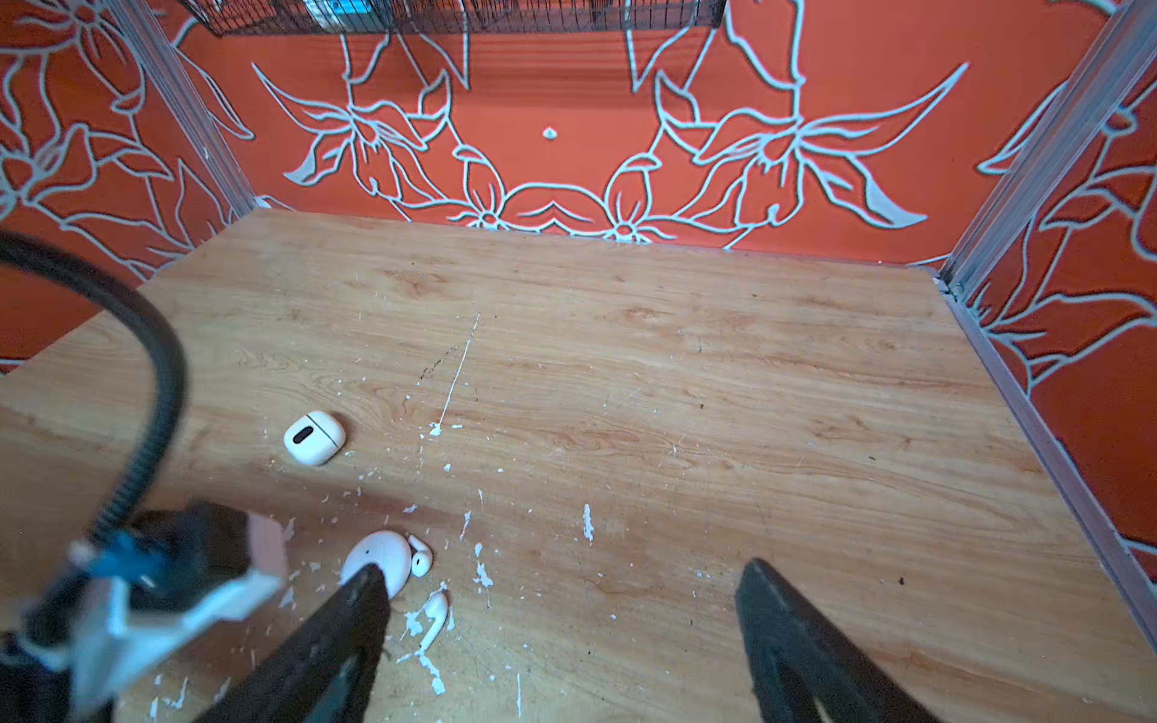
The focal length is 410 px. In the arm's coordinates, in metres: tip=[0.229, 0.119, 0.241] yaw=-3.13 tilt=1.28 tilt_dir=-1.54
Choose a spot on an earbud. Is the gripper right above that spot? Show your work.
Earbud: pixel (435, 606)
Going straight down, the gripper lands: below the picture
Error right in the picture: about -0.110 m
Error up in the picture: about 0.062 m
Picture right, in the arm's axes = (cos(yaw), sin(yaw)) = (cos(-3.13), sin(-3.13)) = (-1.000, -0.012)
Picture up, in the arm's axes = (-sin(yaw), cos(yaw)) = (0.012, -1.000)
Move = error right * picture right + error up * picture up = -0.110 * (-1.000, -0.012) + 0.062 * (0.012, -1.000) = (0.111, -0.061) m
Goal = tip + move = (0.229, 0.119) + (0.111, -0.061) = (0.340, 0.058) m
Distance to move = sqrt(0.111^2 + (-0.061)^2) = 0.127 m
Lined up (within 0.02 m)? 0.127 >= 0.02, so no
